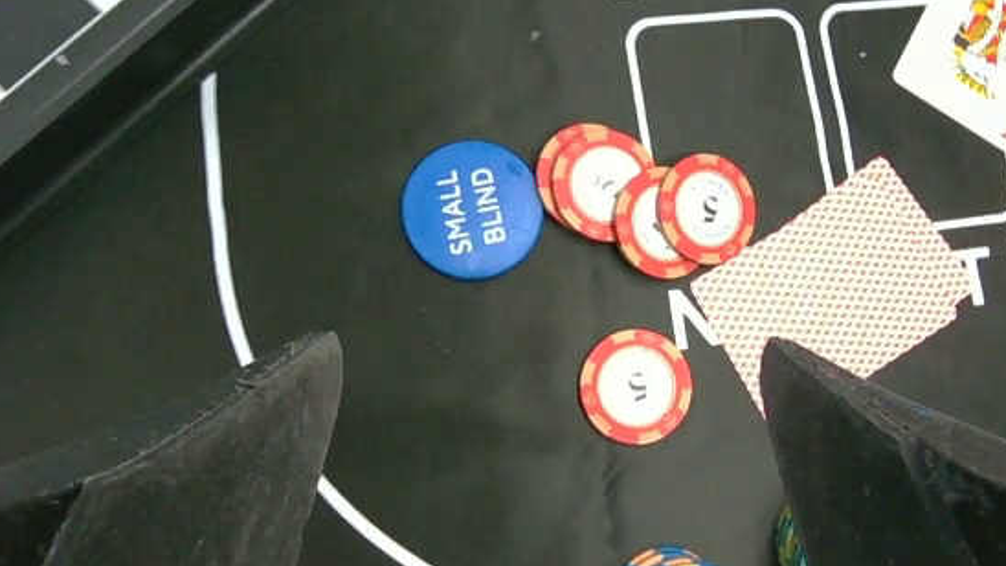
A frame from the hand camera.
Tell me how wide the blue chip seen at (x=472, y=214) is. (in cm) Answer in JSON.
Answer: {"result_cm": 4.8}
